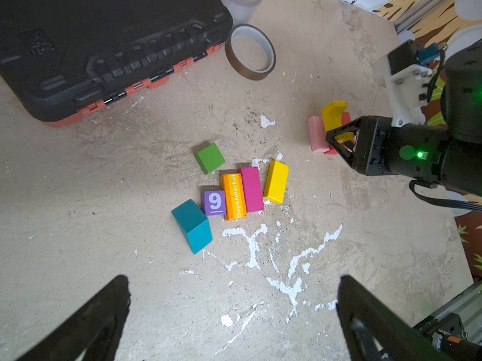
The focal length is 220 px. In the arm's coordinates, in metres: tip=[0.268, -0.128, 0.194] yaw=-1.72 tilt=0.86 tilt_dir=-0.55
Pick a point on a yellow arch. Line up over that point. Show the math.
Yellow arch: pixel (334, 110)
Where the gripper would land: (166, 259)
Error right in the picture ≈ 0.245 m
Error up in the picture ≈ 0.212 m
Picture right, in the arm's axes = (cos(yaw), sin(yaw)) = (cos(-1.72), sin(-1.72)) = (-0.149, -0.989)
Picture up, in the arm's axes = (-sin(yaw), cos(yaw)) = (0.989, -0.149)
Move = error right × picture right + error up × picture up = 0.245 × (-0.149, -0.989) + 0.212 × (0.989, -0.149) = (0.173, -0.274) m
New position = tip + move = (0.268, -0.128) + (0.173, -0.274) = (0.441, -0.402) m
Length of the move = √(0.173² + (-0.274)²) = 0.324 m
Already lined up (within 0.02 m)? 0.324 ≥ 0.02, so no
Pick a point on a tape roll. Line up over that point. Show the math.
Tape roll: pixel (250, 74)
Where the gripper would land: (166, 259)
Error right in the picture ≈ 0.109 m
Error up in the picture ≈ 0.265 m
Picture right, in the arm's axes = (cos(yaw), sin(yaw)) = (cos(-1.72), sin(-1.72)) = (-0.149, -0.989)
Picture up, in the arm's axes = (-sin(yaw), cos(yaw)) = (0.989, -0.149)
Move = error right × picture right + error up × picture up = 0.109 × (-0.149, -0.989) + 0.265 × (0.989, -0.149) = (0.246, -0.147) m
New position = tip + move = (0.268, -0.128) + (0.246, -0.147) = (0.514, -0.275) m
Length of the move = √(0.246² + (-0.147)²) = 0.287 m
Already lined up (within 0.02 m)? 0.287 ≥ 0.02, so no
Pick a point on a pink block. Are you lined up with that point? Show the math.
Pink block: pixel (315, 133)
Where the gripper would land: (166, 259)
Error right in the picture ≈ 0.239 m
Error up in the picture ≈ 0.189 m
Picture right, in the arm's axes = (cos(yaw), sin(yaw)) = (cos(-1.72), sin(-1.72)) = (-0.149, -0.989)
Picture up, in the arm's axes = (-sin(yaw), cos(yaw)) = (0.989, -0.149)
Move = error right × picture right + error up × picture up = 0.239 × (-0.149, -0.989) + 0.189 × (0.989, -0.149) = (0.151, -0.265) m
New position = tip + move = (0.268, -0.128) + (0.151, -0.265) = (0.419, -0.393) m
Length of the move = √(0.151² + (-0.265)²) = 0.305 m
Lined up (within 0.02 m)? 0.305 ≥ 0.02, so no
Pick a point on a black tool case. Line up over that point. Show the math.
Black tool case: pixel (77, 44)
Where the gripper would land: (166, 259)
Error right in the picture ≈ -0.110 m
Error up in the picture ≈ 0.192 m
Picture right, in the arm's axes = (cos(yaw), sin(yaw)) = (cos(-1.72), sin(-1.72)) = (-0.149, -0.989)
Picture up, in the arm's axes = (-sin(yaw), cos(yaw)) = (0.989, -0.149)
Move = error right × picture right + error up × picture up = -0.110 × (-0.149, -0.989) + 0.192 × (0.989, -0.149) = (0.206, 0.080) m
New position = tip + move = (0.268, -0.128) + (0.206, 0.080) = (0.474, -0.048) m
Length of the move = √(0.206² + 0.080²) = 0.221 m
Already lined up (within 0.02 m)? 0.221 ≥ 0.02, so no
